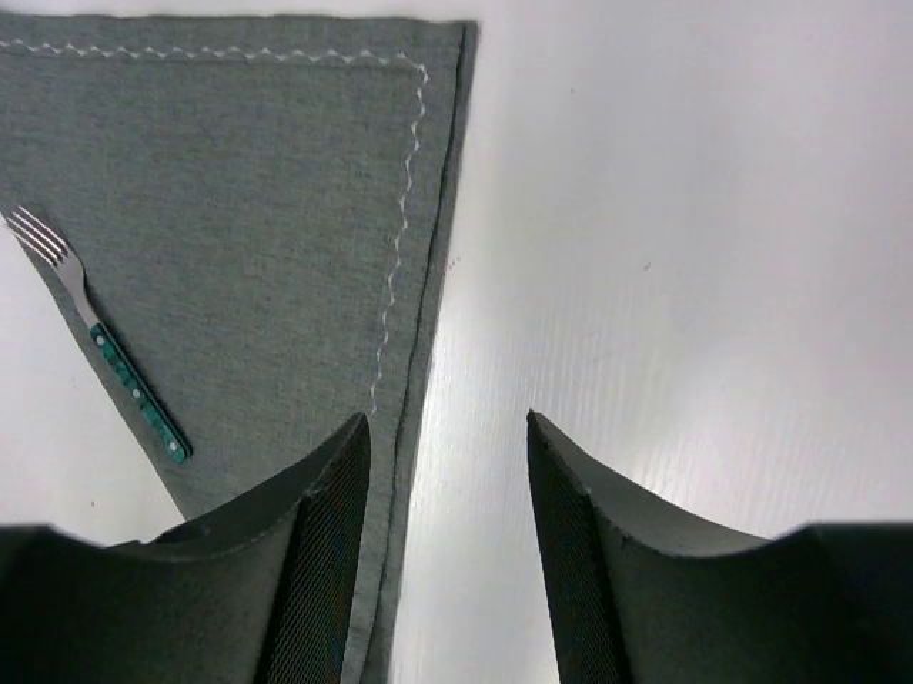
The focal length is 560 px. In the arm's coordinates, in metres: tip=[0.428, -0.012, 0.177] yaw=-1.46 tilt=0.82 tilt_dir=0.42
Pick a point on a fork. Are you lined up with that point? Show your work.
Fork: pixel (23, 224)
Going straight down, the gripper lands at: (541, 353)
Error right in the picture ≈ -0.386 m
Error up in the picture ≈ 0.085 m
Picture right, in the arm's axes = (cos(yaw), sin(yaw)) = (cos(-1.46), sin(-1.46)) = (0.111, -0.994)
Picture up, in the arm's axes = (-sin(yaw), cos(yaw)) = (0.994, 0.111)
Move = error right × picture right + error up × picture up = -0.386 × (0.111, -0.994) + 0.085 × (0.994, 0.111) = (0.042, 0.393) m
Goal = tip + move = (0.428, -0.012) + (0.042, 0.393) = (0.470, 0.381) m
Distance to move = √(0.042² + 0.393²) = 0.395 m
Lined up (within 0.02 m)? 0.395 ≥ 0.02, so no
